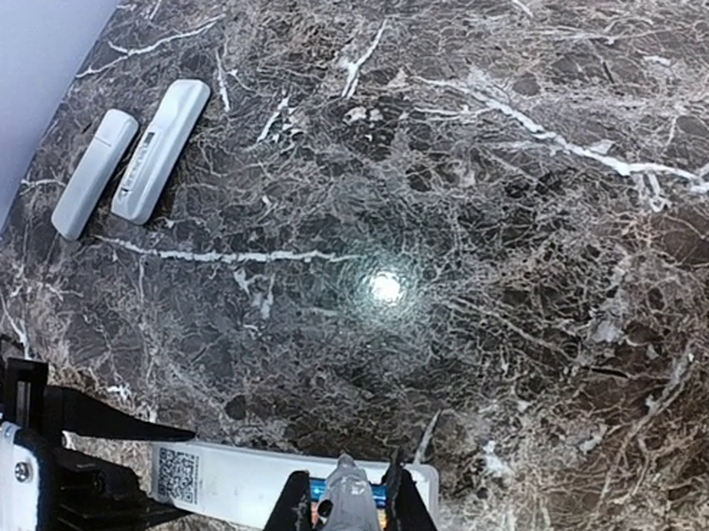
For this photo, is the spot at (588, 253) or the spot at (133, 525) closer to the camera?
(1) the spot at (588, 253)
(2) the spot at (133, 525)
(2)
If I'm looking through this camera, how far away is the spot at (223, 235)?
(1) 27.0 inches
(2) 6.4 inches
(3) 13.2 inches
(4) 55.4 inches
(3)
Is the spot at (432, 331) less than 20 inches from the camera?
(1) Yes
(2) No
(1)
